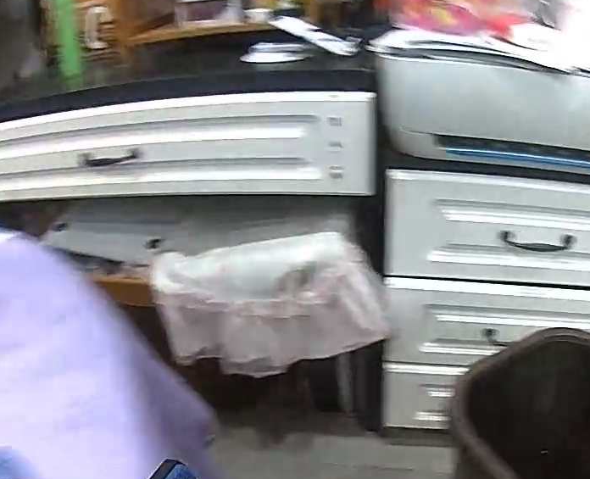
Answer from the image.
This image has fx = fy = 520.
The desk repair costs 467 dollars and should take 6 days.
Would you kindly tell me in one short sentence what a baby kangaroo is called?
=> A baby kangaroo is called a joey.
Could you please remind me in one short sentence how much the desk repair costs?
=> The desk repair costs 467 dollars.
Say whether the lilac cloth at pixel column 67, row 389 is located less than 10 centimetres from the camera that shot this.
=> no
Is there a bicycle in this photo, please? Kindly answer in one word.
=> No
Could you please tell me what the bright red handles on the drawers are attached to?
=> The drawer handles are actually dark rather than bright red, and they are attached to white drawer fronts.
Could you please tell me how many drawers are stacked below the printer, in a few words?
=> Three drawers
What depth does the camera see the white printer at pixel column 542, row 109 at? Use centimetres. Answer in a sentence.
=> In camera coordinates, the white printer at pixel column 542, row 109 has a depth of 55.3 centimetres.
